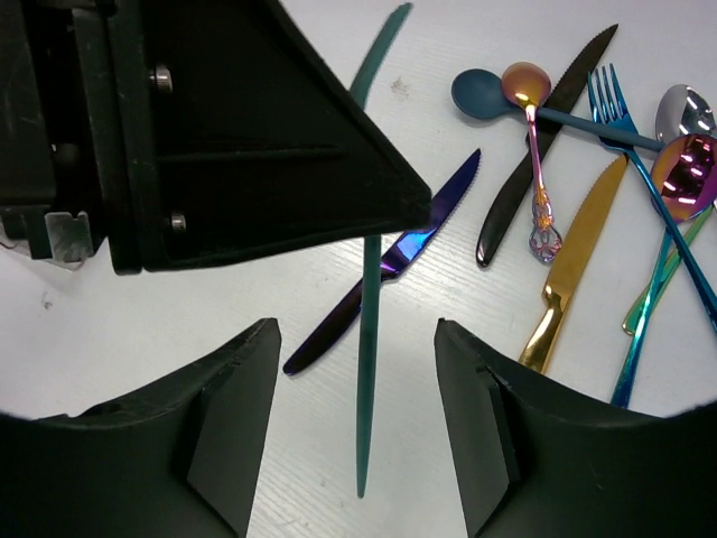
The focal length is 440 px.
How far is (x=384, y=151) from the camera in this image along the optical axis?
12.0cm

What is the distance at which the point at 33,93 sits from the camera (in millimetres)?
76

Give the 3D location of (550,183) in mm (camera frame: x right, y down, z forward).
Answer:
(136, -58, 305)

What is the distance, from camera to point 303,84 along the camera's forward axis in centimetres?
10.6

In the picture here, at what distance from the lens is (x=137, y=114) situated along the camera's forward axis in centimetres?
8.6

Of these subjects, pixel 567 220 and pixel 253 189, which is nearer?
pixel 253 189

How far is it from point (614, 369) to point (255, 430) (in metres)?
0.232

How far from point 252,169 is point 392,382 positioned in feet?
0.706

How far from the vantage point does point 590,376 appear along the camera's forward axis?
26.4cm

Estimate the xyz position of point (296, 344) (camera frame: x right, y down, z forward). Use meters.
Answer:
(-0.042, 0.055, 0.315)

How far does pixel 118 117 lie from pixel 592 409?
10.1cm

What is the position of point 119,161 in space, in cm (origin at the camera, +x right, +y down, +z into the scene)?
(-4.7, -2.1, 8.8)

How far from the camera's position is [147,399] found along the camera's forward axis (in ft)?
0.265

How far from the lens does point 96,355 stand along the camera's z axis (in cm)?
35.4

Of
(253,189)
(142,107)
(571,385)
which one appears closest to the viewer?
(142,107)

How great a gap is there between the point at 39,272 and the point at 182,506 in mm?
415

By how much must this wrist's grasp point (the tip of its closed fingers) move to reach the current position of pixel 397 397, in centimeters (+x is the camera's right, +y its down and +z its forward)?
(2.8, 6.4, 13.9)

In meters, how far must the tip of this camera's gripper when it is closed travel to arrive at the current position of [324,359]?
0.165

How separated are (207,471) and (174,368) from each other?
0.275 metres

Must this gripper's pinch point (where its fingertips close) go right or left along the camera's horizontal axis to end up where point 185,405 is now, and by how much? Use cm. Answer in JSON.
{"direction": "left", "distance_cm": 3.0}

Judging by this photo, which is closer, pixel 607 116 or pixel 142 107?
pixel 142 107

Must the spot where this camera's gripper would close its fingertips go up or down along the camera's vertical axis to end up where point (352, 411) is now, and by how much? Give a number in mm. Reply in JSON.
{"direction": "down", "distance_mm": 75}

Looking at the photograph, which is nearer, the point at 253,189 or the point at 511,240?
the point at 253,189

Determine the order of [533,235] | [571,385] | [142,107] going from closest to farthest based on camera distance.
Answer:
[142,107] < [571,385] < [533,235]

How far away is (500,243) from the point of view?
0.988 ft

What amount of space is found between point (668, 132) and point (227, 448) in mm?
324

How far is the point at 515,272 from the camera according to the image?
0.961 ft
